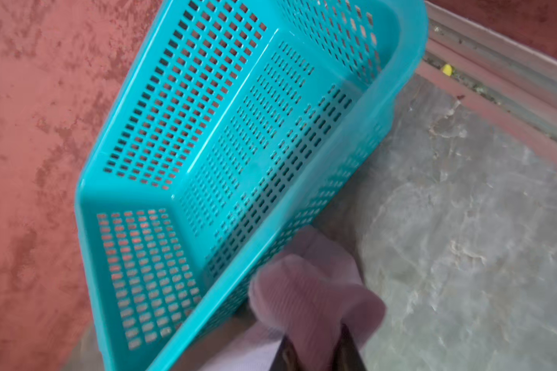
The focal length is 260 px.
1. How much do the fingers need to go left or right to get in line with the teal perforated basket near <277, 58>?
Something like 0.045 m to the left.
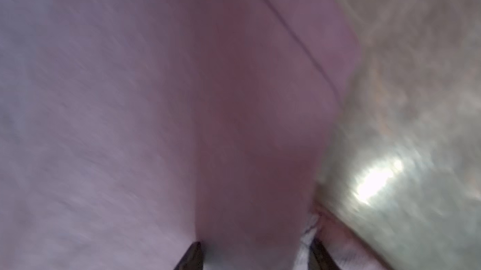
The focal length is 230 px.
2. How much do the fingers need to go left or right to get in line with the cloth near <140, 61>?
Something like 0.046 m to the left.
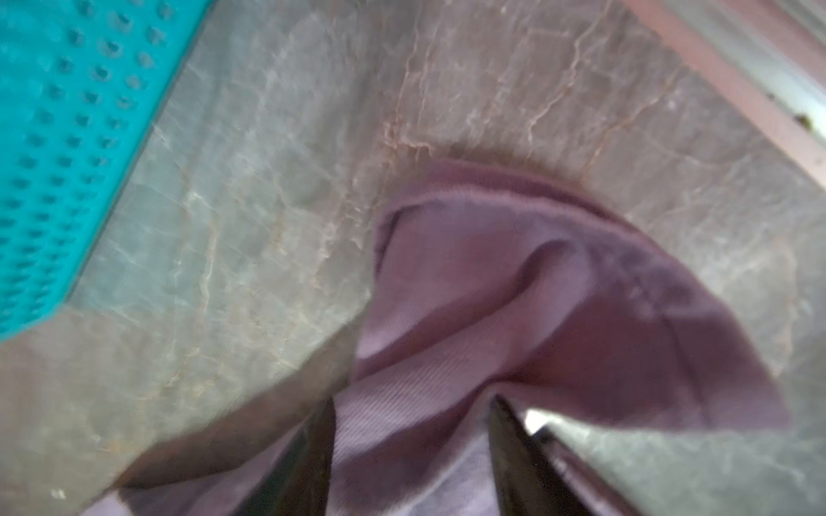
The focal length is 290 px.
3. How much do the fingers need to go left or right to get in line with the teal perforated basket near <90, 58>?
Something like 0.118 m to the left.
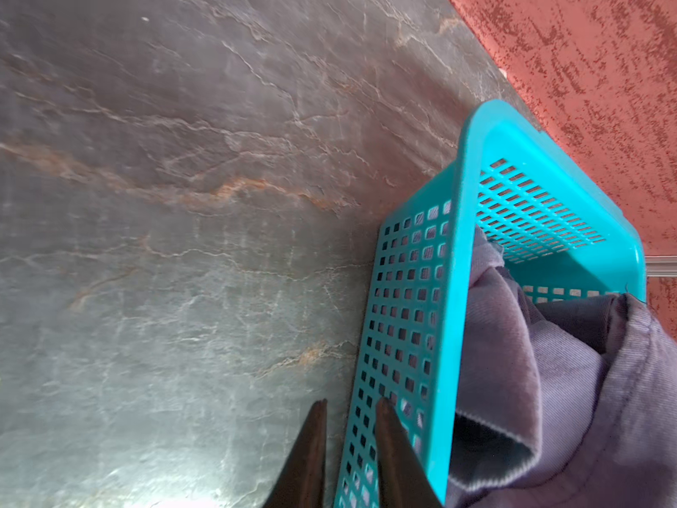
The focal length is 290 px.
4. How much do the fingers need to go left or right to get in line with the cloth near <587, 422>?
Something like 0.144 m to the right.
